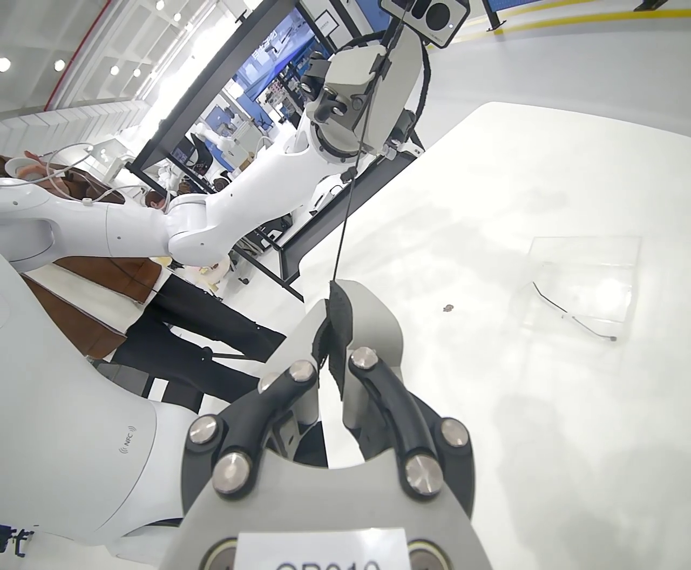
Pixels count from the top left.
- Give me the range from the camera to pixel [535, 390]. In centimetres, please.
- 24.0 centimetres, roughly.
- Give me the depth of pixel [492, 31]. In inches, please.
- It's 74.8 inches away.
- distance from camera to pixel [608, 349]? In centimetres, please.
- Pixel [608, 349] sits about 21.8 centimetres away.
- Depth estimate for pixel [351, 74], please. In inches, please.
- 5.7 inches, roughly.
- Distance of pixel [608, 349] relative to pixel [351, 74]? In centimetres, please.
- Around 30.9 centimetres, point to point.
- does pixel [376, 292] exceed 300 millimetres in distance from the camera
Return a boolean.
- true
